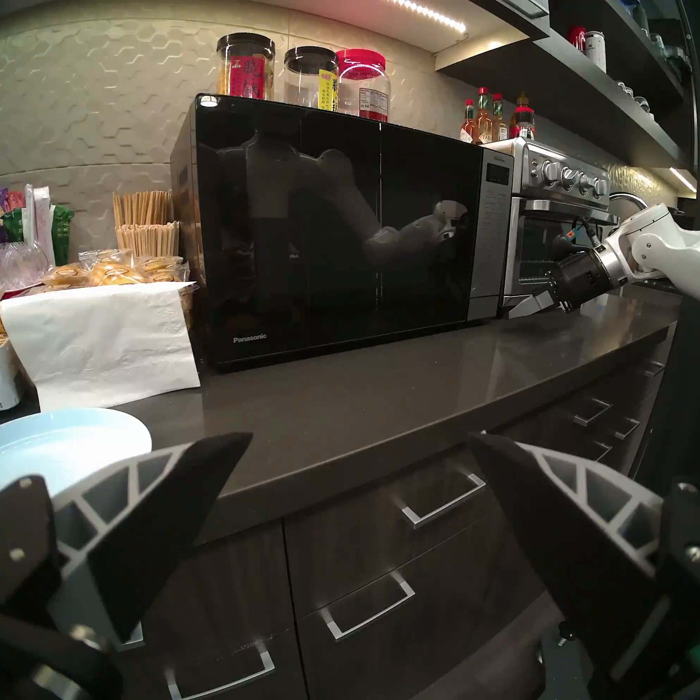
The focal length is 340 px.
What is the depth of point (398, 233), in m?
0.48
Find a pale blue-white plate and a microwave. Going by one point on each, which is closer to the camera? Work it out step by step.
Pale blue-white plate: at (64, 446), depth ≈ 25.9 cm
Microwave: at (331, 229), depth ≈ 42.2 cm
Depths: 25.9 < 42.2
Answer: pale blue-white plate
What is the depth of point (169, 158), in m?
0.62
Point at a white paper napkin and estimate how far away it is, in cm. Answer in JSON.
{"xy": [92, 346], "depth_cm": 30.5}
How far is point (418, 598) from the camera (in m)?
0.43
